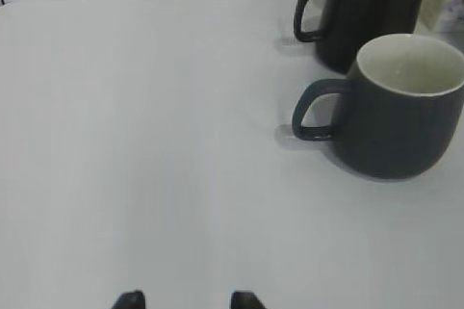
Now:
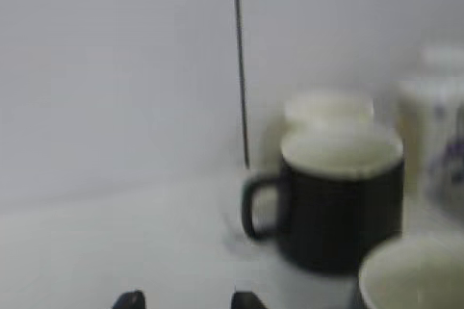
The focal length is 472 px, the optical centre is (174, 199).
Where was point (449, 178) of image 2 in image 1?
[463, 17]
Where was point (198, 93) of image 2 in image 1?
out of view
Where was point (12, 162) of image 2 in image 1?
out of view
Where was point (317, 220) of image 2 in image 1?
[349, 27]
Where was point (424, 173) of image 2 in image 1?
[445, 10]
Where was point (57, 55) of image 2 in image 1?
out of view
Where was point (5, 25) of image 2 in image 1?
out of view
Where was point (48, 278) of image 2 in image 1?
[145, 52]
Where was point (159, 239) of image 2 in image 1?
[228, 36]
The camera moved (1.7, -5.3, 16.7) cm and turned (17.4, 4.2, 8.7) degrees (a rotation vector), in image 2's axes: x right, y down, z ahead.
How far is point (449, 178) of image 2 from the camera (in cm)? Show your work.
In image 1: (463, 17)
Lens distortion: small
Corrected for the turn = (463, 17) rotated by (-17.4, -4.2, -8.7) degrees = (381, 138)
Shift in x = 381 - 449 = -68 px
Pixels from centre = 381 - 174 = 207 px
Depth = (focal length * move right - pixels from centre * move ahead) / shift = (472 * 1.7 - 207 * 16.7) / (-68) = (802.4 - 3456.9) / (-68) = -2654.5 / (-68) = 39.0 cm
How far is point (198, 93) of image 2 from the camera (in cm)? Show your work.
In image 1: out of view, so can't triangulate
Estimated depth ~ 45.1 cm
